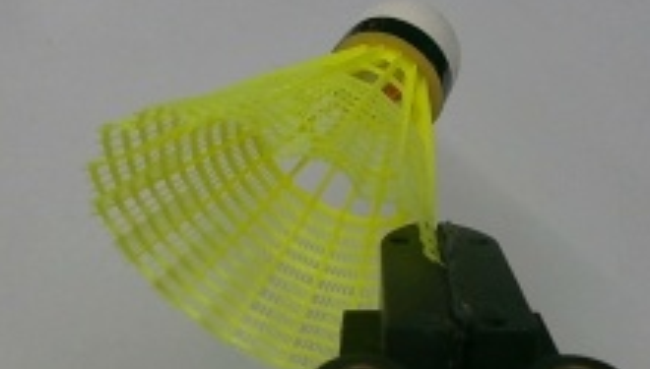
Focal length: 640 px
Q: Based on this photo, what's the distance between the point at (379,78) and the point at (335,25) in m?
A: roughly 0.163 meters
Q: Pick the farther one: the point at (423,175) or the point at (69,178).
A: the point at (69,178)
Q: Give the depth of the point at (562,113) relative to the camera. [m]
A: roughly 0.232 meters
